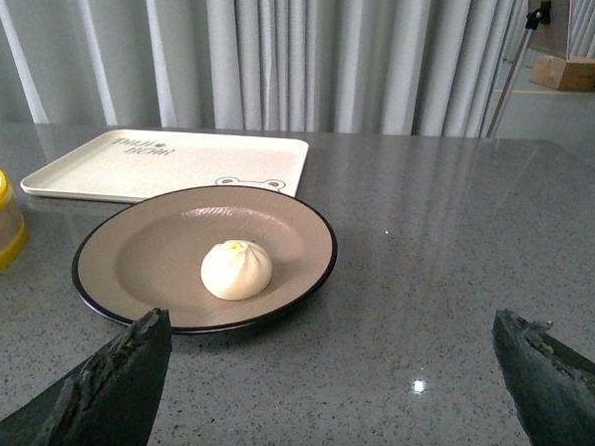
Is point [91, 15] farther from the camera than point [146, 385], or is it the other way around?
=> point [91, 15]
Please estimate how far point [91, 15] lies from point [328, 332]. I need it in m.
=> 0.700m
What's the distance to point [201, 196] from the camera position in m?
=> 0.433m
Measure how far point [201, 196] and point [292, 74] are from each other. I need it in m.
=> 0.419m
